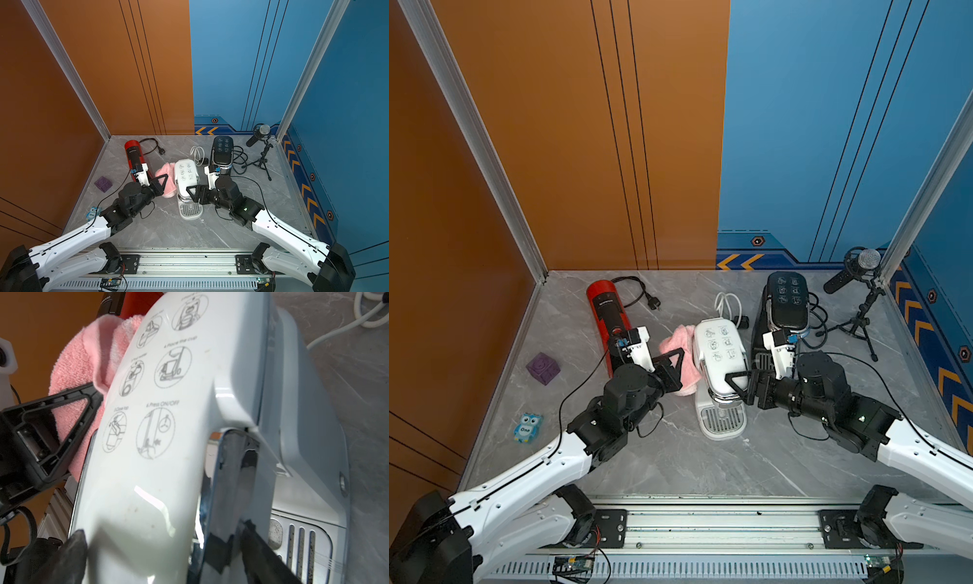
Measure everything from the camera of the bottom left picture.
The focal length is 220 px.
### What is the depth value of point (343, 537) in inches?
9.4 inches.

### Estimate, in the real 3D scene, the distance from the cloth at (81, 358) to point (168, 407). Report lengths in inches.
4.4 inches.

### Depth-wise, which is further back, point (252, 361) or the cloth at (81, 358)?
The cloth at (81, 358).

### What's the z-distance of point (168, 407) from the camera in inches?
3.8 inches.

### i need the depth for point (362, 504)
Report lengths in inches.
9.7 inches.

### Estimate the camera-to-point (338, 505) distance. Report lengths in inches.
8.7 inches.

